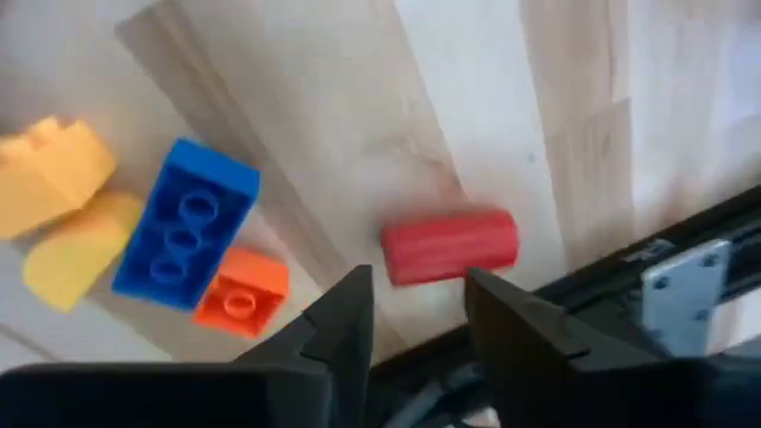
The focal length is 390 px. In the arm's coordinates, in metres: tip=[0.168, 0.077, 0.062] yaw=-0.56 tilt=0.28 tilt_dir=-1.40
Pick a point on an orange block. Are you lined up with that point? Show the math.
Orange block: pixel (246, 293)
Going straight down, the gripper lands at: (379, 169)
Gap right in the image: about -0.062 m
Gap up in the image: about -0.042 m
Image right, in the arm's axes = (cos(yaw), sin(yaw)) = (cos(-0.56), sin(-0.56)) = (0.847, -0.531)
Image up, in the arm's axes = (-sin(yaw), cos(yaw)) = (0.531, 0.847)
Move = gap right * image right + gap up * image up = -0.062 * (0.847, -0.531) + (-0.042) * (0.531, 0.847) = (-0.075, -0.003) m
New position = tip + move = (0.168, 0.077) + (-0.075, -0.003) = (0.093, 0.074) m
Length of the move = sqrt((-0.075)^2 + (-0.003)^2) = 0.075 m
Lined up (within 0.02 m)? 0.075 >= 0.02, so no
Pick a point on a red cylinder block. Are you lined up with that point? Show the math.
Red cylinder block: pixel (434, 247)
Going straight down, the gripper lands at: (379, 169)
Gap right in the image: about 0.023 m
Gap up in the image: about -0.033 m
Image right, in the arm's axes = (cos(yaw), sin(yaw)) = (cos(-0.56), sin(-0.56)) = (0.847, -0.531)
Image up, in the arm's axes = (-sin(yaw), cos(yaw)) = (0.531, 0.847)
Move = gap right * image right + gap up * image up = 0.023 * (0.847, -0.531) + (-0.033) * (0.531, 0.847) = (0.002, -0.040) m
New position = tip + move = (0.168, 0.077) + (0.002, -0.040) = (0.170, 0.037) m
Length of the move = sqrt(0.002^2 + (-0.040)^2) = 0.040 m
Lined up (within 0.02 m)? 0.040 >= 0.02, so no
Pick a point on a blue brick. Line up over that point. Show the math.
Blue brick: pixel (205, 194)
Going straight down, the gripper lands at: (379, 169)
Gap right in the image: about -0.066 m
Gap up in the image: about 0.009 m (as if seen from straight overhead; perspective puts the point's pixel below the landing spot)
Image right, in the arm's axes = (cos(yaw), sin(yaw)) = (cos(-0.56), sin(-0.56)) = (0.847, -0.531)
Image up, in the arm's axes = (-sin(yaw), cos(yaw)) = (0.531, 0.847)
Move = gap right * image right + gap up * image up = -0.066 * (0.847, -0.531) + 0.009 * (0.531, 0.847) = (-0.051, 0.043) m
New position = tip + move = (0.168, 0.077) + (-0.051, 0.043) = (0.117, 0.120) m
Length of the move = sqrt((-0.051)^2 + 0.043^2) = 0.067 m
Already lined up (within 0.02 m)? 0.067 >= 0.02, so no
